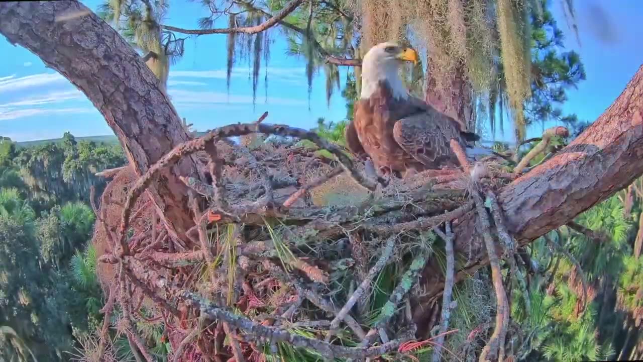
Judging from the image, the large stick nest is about one hundred sixty-four centimetres long.
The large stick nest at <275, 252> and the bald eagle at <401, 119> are one hundred fifty-seven centimetres apart.
